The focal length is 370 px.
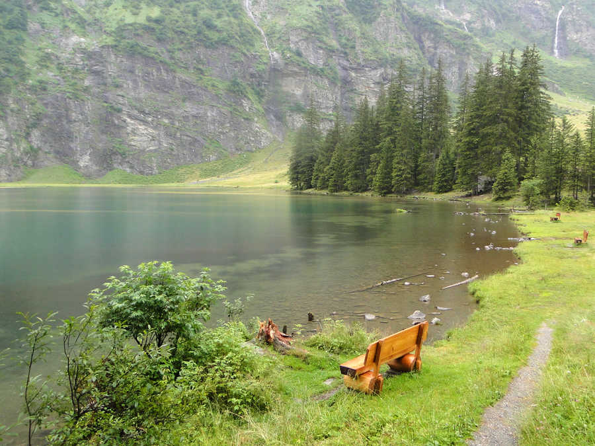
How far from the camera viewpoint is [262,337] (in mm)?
10016

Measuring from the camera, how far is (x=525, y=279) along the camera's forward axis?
16250 mm

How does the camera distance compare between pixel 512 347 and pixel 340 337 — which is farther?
pixel 340 337

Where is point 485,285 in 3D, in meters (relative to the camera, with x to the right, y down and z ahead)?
(8.12, 2.68, 15.94)

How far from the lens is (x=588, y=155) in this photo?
44.0 m

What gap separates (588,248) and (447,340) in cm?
1663

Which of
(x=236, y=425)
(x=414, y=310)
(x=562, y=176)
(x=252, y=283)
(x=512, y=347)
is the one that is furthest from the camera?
(x=562, y=176)

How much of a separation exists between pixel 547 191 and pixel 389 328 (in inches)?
1912

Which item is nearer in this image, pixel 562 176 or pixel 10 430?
pixel 10 430

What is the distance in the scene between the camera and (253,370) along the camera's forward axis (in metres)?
7.41

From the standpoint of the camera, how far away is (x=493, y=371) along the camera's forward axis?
7.07 m

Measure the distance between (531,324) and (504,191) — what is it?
53.4 m

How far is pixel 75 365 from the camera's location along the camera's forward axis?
5.04m

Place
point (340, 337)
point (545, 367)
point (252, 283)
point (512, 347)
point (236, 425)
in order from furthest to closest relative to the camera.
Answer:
point (252, 283) → point (340, 337) → point (512, 347) → point (545, 367) → point (236, 425)

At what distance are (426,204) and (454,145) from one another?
20.1 meters

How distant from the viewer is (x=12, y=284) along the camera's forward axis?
17922 mm

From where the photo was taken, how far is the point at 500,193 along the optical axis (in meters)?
57.2

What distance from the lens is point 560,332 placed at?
9.57 meters

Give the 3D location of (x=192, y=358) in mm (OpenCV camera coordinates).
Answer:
(-2127, 2734, 7445)

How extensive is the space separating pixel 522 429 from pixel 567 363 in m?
2.87

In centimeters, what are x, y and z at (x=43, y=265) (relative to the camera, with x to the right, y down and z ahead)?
(-1498, 249, 2175)

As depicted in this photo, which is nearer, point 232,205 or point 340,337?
point 340,337

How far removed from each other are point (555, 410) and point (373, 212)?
148ft
